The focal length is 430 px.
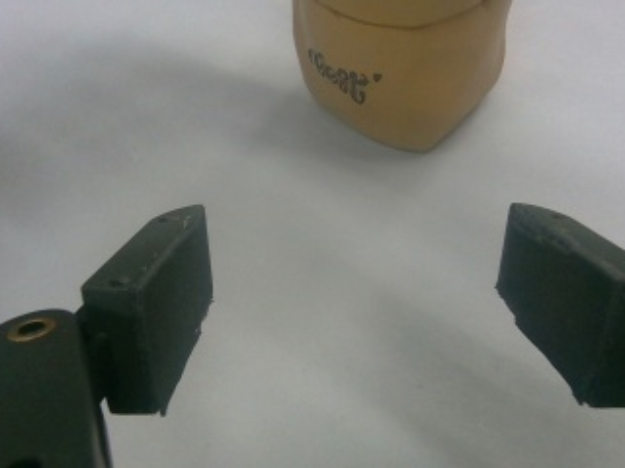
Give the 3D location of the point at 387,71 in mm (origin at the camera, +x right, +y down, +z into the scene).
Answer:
(25, -54, 139)

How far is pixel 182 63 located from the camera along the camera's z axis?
0.233 meters

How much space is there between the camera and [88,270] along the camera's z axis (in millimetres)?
174

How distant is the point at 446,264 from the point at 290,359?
62mm

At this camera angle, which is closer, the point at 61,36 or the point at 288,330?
the point at 288,330

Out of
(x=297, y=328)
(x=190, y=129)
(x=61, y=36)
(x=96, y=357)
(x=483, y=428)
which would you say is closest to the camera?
(x=96, y=357)

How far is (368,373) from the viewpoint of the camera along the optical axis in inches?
5.24

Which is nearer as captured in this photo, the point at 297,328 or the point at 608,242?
the point at 608,242

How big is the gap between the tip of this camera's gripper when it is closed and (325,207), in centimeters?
5.9

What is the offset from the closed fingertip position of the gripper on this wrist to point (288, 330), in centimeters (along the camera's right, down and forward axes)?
(-2.1, 2.6, 3.3)

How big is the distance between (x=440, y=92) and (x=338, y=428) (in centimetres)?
11.4

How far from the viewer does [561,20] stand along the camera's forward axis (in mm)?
196

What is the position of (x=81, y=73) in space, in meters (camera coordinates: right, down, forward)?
(-0.133, -0.092, 0.246)

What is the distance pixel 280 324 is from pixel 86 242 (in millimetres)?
95

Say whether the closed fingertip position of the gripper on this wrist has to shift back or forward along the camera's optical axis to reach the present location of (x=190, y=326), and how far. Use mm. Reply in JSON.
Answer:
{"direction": "back", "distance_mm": 25}

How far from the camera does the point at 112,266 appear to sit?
7.4 cm

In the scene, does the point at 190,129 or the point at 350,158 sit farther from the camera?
the point at 190,129

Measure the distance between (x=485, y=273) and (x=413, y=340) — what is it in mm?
34

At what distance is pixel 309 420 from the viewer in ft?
0.424

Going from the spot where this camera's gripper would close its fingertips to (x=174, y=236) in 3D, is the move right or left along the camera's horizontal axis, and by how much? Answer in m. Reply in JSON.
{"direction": "left", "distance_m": 0.039}

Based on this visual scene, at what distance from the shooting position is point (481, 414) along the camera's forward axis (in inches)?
4.77

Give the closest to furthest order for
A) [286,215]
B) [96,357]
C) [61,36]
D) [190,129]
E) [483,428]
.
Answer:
[96,357] → [483,428] → [286,215] → [190,129] → [61,36]

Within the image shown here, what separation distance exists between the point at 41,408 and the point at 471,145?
16.3 cm

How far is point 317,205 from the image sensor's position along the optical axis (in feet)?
0.554

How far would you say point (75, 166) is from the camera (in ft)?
0.678

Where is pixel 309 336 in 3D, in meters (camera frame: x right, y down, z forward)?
(-0.001, 0.034, 0.143)

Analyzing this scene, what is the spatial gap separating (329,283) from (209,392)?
0.054m
